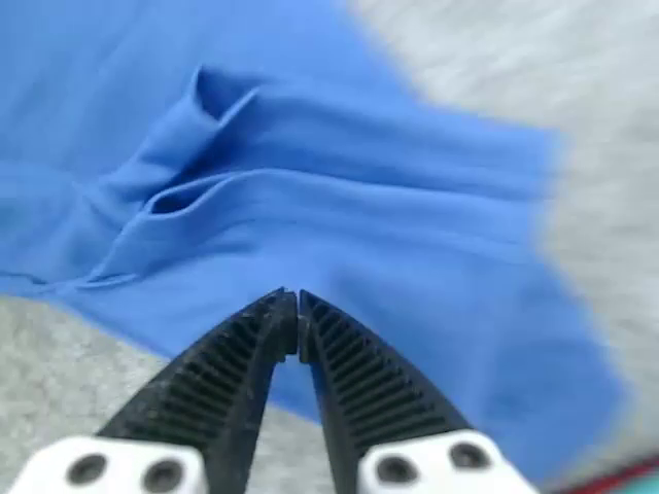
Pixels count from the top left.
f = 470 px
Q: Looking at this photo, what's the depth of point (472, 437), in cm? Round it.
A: 8
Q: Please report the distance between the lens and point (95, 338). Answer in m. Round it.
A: 0.15
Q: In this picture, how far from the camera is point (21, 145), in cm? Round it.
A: 13
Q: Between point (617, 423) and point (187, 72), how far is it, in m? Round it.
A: 0.19
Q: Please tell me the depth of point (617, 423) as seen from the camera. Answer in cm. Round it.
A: 17
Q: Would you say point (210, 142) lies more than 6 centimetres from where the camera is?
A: Yes
